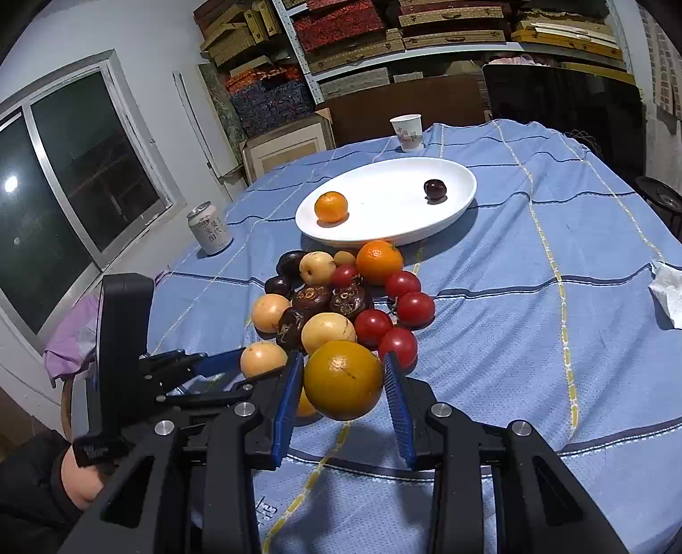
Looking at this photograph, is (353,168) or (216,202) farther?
(216,202)

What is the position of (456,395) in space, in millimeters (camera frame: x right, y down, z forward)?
(77, 78, 160)

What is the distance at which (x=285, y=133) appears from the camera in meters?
1.45

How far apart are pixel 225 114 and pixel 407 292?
6.115 feet

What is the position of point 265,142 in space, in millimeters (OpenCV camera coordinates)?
(-464, -833, 1510)

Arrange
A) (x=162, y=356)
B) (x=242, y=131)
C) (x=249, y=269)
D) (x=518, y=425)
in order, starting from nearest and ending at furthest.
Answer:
(x=518, y=425)
(x=162, y=356)
(x=249, y=269)
(x=242, y=131)

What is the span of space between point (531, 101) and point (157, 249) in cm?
201.9

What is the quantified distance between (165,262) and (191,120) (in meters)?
0.87

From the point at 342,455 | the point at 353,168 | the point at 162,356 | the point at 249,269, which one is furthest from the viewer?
the point at 353,168

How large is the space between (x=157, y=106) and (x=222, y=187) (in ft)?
2.29

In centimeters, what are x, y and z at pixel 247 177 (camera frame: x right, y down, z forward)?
(-64.9, -69.6, 174.6)

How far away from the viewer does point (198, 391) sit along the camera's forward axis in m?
0.23

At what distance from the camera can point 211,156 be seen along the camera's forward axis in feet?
4.79

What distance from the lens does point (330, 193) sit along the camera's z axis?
1.221 feet

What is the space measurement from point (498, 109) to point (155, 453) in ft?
4.88

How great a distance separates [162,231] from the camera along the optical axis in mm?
1240

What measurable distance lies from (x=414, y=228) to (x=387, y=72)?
138.0cm

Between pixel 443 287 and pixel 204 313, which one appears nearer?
pixel 443 287

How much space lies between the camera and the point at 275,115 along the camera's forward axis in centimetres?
150.9

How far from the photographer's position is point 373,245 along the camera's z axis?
0.26 m

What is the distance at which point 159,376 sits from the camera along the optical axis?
0.17 meters

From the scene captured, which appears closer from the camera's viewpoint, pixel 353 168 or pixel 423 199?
pixel 423 199

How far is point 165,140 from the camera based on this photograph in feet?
3.83
